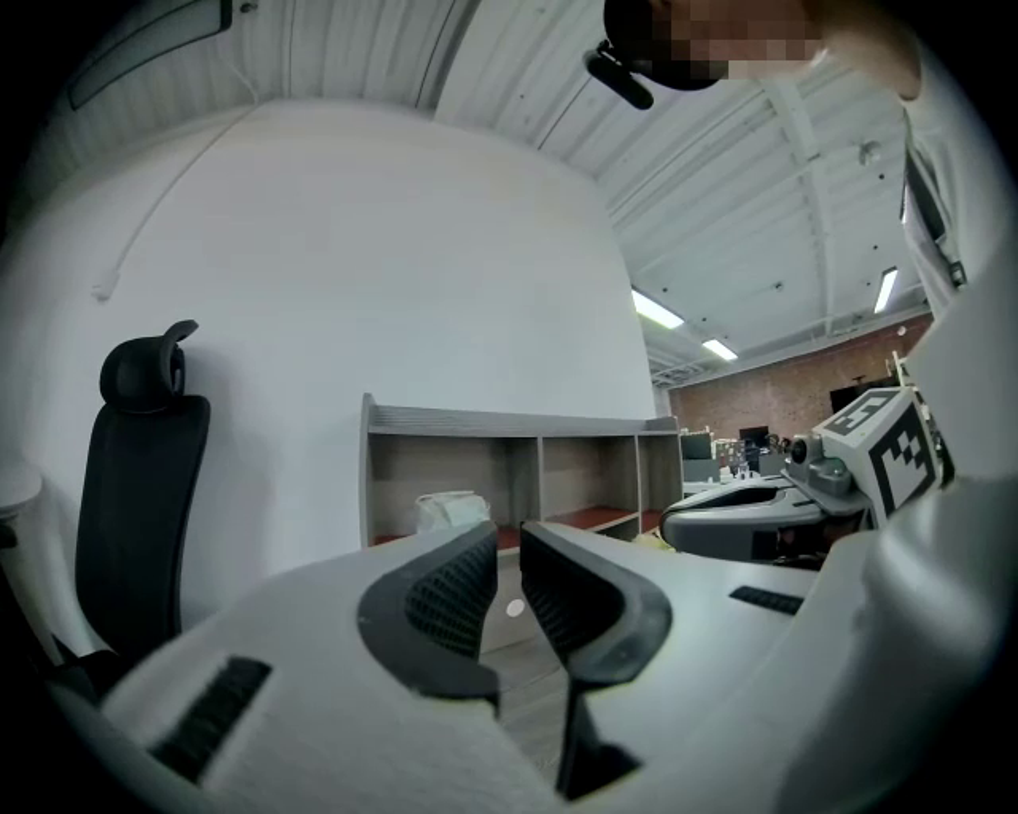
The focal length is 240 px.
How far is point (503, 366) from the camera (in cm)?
59.6
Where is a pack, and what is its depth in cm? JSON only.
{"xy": [450, 511], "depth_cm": 38.3}
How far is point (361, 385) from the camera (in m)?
0.44
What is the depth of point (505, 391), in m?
0.59
